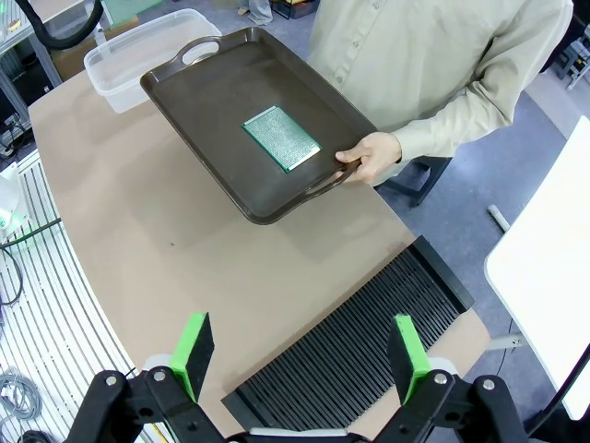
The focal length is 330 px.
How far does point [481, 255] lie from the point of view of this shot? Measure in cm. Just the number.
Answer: 169.3
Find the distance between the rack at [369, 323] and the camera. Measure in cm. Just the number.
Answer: 58.1
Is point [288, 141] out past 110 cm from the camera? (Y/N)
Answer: N
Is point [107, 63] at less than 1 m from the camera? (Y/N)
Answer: Y
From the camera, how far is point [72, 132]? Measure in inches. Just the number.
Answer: 25.9
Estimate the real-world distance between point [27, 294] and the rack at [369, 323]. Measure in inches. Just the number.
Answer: 32.3
